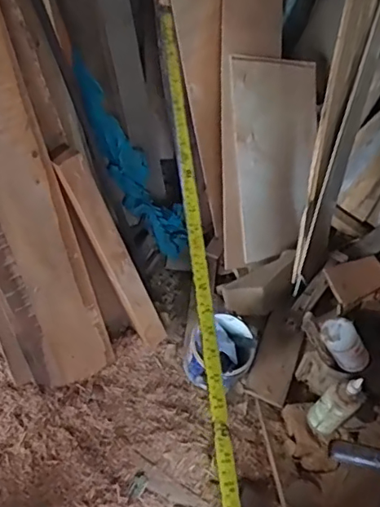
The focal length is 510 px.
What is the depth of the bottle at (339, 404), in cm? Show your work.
Opposite edges: (312, 430), (363, 379)
True size ≈ 19.2 cm
Size in pixels = √((363 − 312)² + (430 − 379)²) = 72 px
Depth = focal length × true size / size in pixels = 510 × 19.2 / 72 = 136.0 cm
